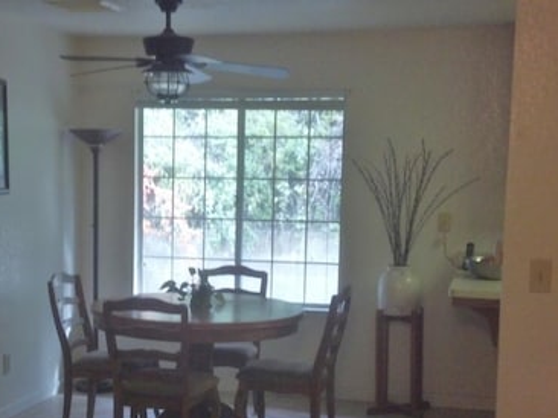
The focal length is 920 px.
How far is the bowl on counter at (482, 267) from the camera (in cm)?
515.2
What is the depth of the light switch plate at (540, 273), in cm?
302.1
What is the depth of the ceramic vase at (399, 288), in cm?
535.5
